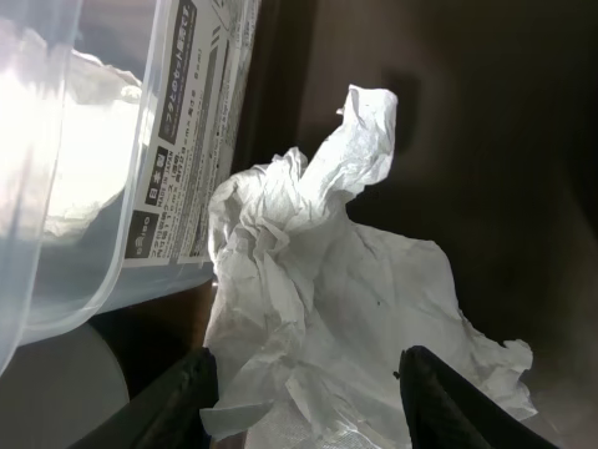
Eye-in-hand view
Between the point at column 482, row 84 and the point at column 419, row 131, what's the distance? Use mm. 24 millimeters
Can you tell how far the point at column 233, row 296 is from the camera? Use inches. 4.2 inches
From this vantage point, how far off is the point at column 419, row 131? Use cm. 12.9 centimeters
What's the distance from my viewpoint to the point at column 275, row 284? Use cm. 10.8 centimeters
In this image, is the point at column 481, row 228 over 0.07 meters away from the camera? Yep
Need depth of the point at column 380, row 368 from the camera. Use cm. 10.9 centimeters
